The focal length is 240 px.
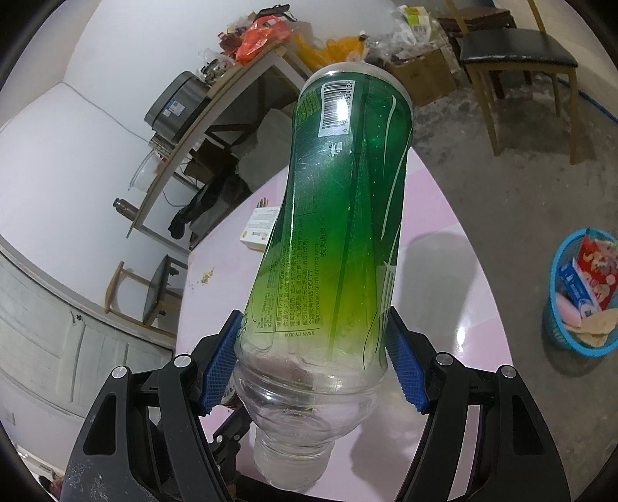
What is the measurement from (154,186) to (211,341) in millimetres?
1041

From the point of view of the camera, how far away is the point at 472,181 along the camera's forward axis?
691mm

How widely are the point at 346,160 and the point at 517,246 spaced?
704 mm

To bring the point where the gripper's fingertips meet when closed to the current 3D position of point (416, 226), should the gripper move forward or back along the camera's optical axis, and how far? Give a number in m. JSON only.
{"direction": "forward", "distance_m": 0.108}

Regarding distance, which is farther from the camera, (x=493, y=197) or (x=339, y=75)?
(x=493, y=197)

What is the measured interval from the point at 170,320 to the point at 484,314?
5.820ft

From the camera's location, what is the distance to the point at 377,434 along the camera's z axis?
15.7cm

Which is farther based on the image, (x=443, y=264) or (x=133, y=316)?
(x=133, y=316)

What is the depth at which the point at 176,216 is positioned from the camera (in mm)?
1263

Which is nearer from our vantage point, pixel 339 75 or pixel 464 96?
pixel 339 75

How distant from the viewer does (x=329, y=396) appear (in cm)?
7.4

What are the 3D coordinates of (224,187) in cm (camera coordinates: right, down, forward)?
(-49.9, -36.2, 117.9)

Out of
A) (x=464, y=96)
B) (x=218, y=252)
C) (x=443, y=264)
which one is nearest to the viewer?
(x=443, y=264)

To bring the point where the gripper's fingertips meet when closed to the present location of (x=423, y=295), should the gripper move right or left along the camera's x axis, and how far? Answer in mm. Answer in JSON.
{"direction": "right", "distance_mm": 96}

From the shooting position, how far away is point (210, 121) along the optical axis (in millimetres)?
658

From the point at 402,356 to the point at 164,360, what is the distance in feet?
6.84

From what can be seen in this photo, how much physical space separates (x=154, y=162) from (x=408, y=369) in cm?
142.3

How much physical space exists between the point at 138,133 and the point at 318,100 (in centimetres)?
272.1

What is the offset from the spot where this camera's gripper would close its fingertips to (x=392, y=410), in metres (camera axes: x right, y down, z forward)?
(0.063, 0.095, 0.034)

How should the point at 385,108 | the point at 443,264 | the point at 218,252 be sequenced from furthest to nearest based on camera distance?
the point at 218,252 > the point at 443,264 > the point at 385,108

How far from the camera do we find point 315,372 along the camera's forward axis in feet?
0.25

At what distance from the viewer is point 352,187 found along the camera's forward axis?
3.42 inches

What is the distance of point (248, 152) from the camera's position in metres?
1.20

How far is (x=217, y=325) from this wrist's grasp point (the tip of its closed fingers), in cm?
34.4

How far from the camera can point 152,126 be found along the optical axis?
675mm

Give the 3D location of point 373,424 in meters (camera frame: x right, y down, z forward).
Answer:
(0.050, 0.148, 0.165)

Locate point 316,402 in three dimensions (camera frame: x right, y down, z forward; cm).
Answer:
(0.0, 5.3, 7.3)
